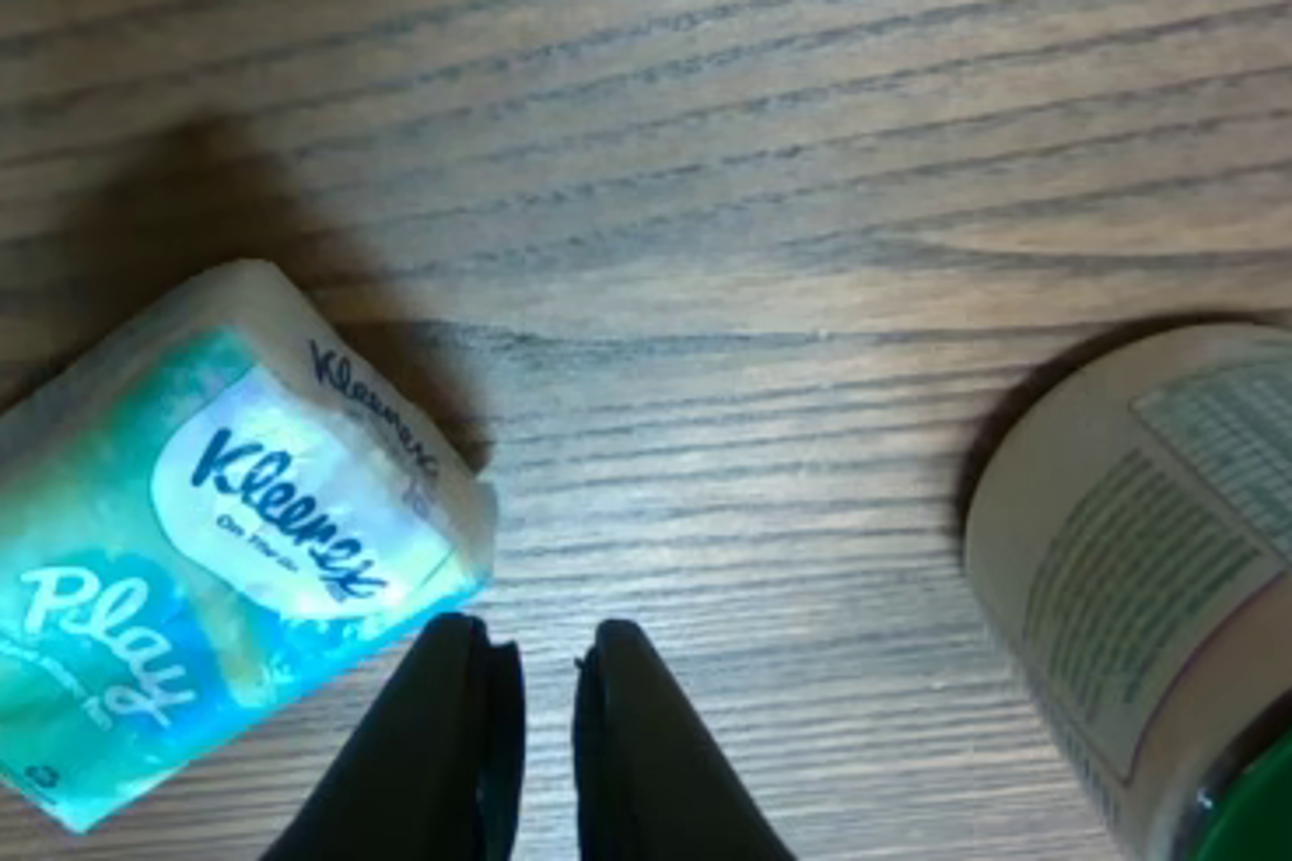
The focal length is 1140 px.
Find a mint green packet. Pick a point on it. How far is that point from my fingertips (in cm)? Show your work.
Where the fingertips would meet: at (516, 675), depth: about 9.5 cm
Mint green packet: at (211, 519), depth: about 13.4 cm
Forward = object depth - fingertip depth = 13.4 - 9.5 = 3.9 cm
Right of the fingertips: about -3.6 cm
Down from the fingertips: about -0.5 cm
Distance = sqrt(forward^2 + right^2 + down^2) = sqrt(3.9^2 + (-3.6)^2 + (-0.5)^2) = 5.3 cm
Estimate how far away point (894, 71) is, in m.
0.15
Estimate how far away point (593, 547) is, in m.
0.18
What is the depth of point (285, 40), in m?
0.14
